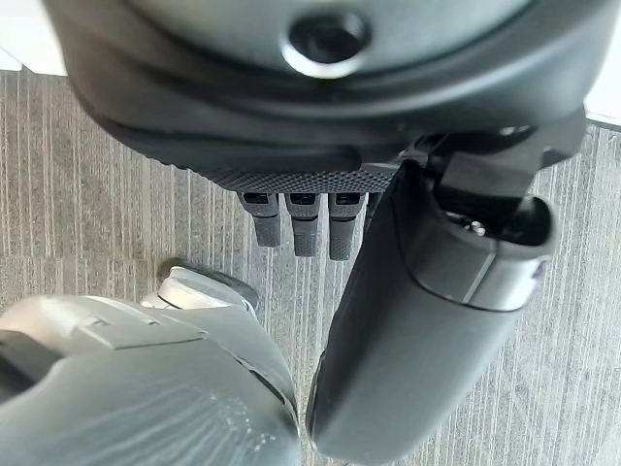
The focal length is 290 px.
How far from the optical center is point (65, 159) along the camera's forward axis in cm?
49.3

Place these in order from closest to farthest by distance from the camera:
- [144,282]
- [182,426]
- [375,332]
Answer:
[375,332] < [182,426] < [144,282]

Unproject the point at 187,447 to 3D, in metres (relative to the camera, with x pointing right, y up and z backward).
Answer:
(-0.061, -0.090, -0.131)

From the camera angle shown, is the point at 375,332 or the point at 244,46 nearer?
the point at 244,46

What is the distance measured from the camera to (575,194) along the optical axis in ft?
2.158

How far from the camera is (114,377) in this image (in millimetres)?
128

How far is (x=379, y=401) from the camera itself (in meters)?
0.075

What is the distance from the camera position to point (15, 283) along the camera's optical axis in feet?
1.621

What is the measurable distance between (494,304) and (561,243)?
2.578 ft

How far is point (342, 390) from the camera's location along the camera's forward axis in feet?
0.257

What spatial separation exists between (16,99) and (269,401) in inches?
25.37

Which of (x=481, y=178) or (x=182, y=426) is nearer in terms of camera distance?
(x=481, y=178)

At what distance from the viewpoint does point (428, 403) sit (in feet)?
0.243

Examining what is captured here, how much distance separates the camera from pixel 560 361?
71.0 centimetres

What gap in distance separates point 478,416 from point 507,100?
0.813 meters

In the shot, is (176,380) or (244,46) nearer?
(244,46)

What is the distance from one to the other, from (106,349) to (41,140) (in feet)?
1.812

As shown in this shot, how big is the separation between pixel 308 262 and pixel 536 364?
598 millimetres

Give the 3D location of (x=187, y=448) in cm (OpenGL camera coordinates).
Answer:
(-6.1, -9.1, -13.1)

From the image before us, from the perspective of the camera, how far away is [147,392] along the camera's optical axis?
0.131 meters

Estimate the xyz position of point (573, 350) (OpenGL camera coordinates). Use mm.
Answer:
(608, -259, -716)

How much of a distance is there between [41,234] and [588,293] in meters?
1.139

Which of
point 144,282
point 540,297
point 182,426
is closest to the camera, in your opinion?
point 182,426
